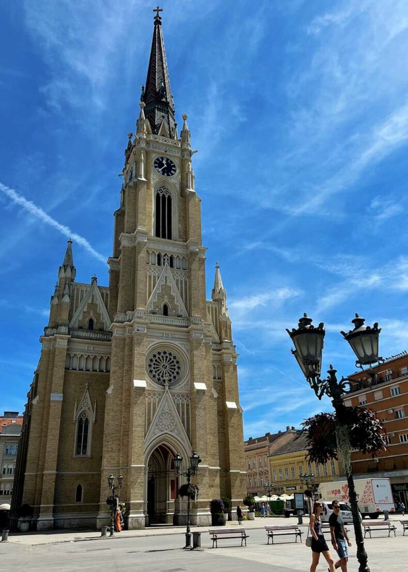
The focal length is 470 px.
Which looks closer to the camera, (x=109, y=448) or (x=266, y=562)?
(x=266, y=562)

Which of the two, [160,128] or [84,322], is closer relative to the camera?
[84,322]

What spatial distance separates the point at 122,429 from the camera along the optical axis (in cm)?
3716

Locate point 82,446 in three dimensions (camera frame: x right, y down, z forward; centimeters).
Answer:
(-1009, 1327, 3881)

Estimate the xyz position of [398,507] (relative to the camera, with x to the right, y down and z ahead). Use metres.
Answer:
(18.74, 21.22, 44.94)

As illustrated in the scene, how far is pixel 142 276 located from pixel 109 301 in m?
5.18

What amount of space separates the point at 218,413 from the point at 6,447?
4737 centimetres

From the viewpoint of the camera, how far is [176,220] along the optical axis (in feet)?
160

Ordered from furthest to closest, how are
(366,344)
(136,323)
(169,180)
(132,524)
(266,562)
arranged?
(169,180) > (136,323) > (132,524) > (266,562) > (366,344)

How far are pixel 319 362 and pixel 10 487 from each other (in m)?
77.5

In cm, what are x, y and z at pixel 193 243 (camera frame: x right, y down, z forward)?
(-107, -431, 4725)

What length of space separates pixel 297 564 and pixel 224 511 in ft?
91.2

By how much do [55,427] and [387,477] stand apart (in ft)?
109

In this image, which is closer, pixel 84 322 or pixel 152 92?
pixel 84 322

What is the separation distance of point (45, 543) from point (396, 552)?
18381mm

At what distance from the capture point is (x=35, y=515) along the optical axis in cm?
3531

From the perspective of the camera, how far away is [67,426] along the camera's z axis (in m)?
38.5

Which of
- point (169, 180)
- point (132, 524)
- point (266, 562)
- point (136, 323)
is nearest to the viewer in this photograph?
point (266, 562)

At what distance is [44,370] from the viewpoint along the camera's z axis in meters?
40.0

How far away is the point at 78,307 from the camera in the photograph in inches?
1727

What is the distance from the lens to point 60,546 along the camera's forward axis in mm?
23500

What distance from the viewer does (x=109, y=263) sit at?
4869 cm

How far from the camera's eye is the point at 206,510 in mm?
36188
